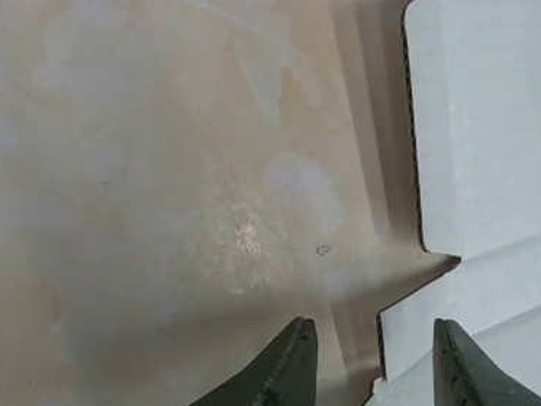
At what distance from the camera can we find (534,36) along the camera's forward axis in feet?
0.619

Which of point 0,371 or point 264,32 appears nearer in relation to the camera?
point 0,371

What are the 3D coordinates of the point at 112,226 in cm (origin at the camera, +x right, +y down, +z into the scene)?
(-3.3, 0.5, 14.1)

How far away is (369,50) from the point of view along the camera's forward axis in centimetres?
17.1

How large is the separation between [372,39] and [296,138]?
36 millimetres

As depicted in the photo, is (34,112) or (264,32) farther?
(264,32)

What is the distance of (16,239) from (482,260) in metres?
0.125

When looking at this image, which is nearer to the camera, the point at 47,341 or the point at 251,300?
the point at 47,341

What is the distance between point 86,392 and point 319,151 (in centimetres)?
7.9

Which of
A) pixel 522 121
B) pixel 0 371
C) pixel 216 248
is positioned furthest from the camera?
pixel 522 121

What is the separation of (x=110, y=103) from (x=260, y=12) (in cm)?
4.3

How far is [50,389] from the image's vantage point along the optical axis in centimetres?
13.4

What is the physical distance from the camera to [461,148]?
6.99 inches

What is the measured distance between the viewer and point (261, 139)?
15.6cm

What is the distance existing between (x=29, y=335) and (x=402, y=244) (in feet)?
0.316

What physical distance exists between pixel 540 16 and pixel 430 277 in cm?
8.9

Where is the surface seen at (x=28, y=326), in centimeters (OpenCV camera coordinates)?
(-4.8, 2.5, 13.3)

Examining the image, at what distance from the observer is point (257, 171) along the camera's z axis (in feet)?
0.510

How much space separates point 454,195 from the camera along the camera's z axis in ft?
0.581

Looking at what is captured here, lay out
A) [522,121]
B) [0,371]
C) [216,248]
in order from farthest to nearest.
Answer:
[522,121] > [216,248] > [0,371]

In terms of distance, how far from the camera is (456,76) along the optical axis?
0.577 ft

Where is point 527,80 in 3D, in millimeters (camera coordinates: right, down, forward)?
(80, -38, 188)

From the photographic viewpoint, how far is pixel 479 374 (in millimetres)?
100
